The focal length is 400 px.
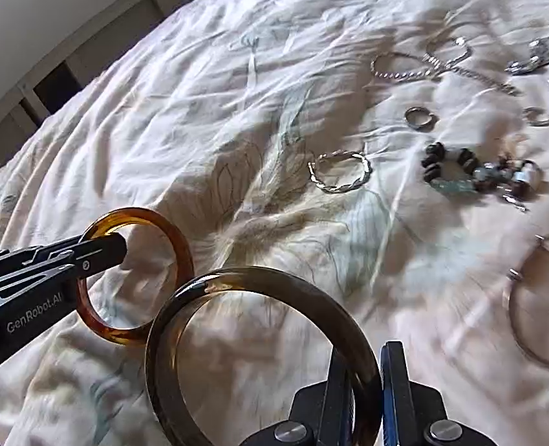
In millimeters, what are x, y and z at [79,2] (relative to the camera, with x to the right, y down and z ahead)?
(-760, -792, 1178)

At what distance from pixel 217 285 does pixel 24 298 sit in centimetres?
7.9

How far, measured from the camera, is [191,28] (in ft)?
2.23

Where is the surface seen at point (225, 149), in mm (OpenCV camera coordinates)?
(-37, -54, 289)

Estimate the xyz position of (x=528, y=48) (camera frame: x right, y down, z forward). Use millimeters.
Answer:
(208, -158, 269)

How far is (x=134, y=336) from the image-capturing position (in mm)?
208

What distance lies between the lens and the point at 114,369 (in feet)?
0.67

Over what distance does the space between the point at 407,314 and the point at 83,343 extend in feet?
0.62

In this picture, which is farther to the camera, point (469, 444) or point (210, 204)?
point (210, 204)

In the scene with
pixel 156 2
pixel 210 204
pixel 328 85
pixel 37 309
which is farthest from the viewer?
pixel 156 2

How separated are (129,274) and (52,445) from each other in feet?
0.39

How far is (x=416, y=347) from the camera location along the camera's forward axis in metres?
0.16

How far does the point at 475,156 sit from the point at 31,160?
2.033 ft

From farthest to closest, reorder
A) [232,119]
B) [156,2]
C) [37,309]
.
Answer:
[156,2]
[232,119]
[37,309]

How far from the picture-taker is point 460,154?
0.714 feet

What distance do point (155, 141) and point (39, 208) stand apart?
174mm

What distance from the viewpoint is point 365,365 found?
98 mm

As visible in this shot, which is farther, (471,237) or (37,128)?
(37,128)

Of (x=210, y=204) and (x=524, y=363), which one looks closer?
(x=524, y=363)

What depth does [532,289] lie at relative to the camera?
15.2 centimetres

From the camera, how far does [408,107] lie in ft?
0.90

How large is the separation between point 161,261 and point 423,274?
15.9cm

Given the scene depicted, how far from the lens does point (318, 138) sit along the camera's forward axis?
28.0 centimetres
